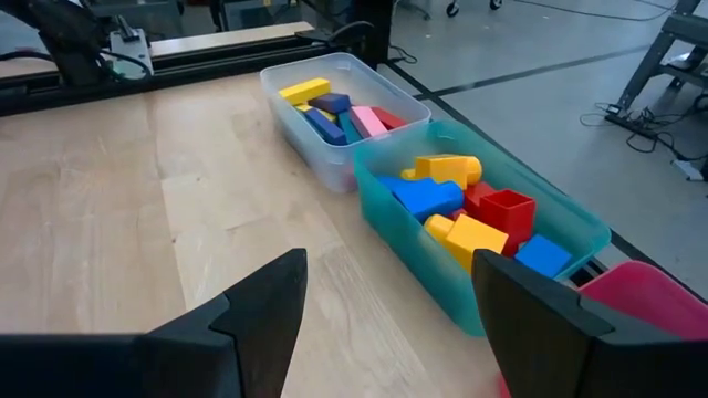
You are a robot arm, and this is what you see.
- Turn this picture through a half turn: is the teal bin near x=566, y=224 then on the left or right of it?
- Left
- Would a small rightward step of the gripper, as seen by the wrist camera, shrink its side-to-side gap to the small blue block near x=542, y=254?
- Yes
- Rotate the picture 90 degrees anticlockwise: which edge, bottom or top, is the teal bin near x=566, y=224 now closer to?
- Top
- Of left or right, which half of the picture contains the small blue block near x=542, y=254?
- Right
